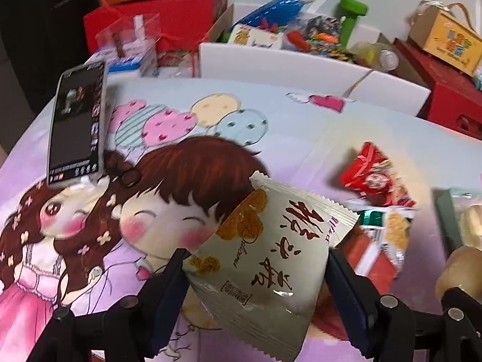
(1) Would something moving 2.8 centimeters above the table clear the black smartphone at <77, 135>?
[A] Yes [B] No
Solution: B
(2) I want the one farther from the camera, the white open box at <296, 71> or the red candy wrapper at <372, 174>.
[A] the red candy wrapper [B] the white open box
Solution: B
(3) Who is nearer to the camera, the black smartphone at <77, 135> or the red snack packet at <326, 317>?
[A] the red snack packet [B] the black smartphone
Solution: A
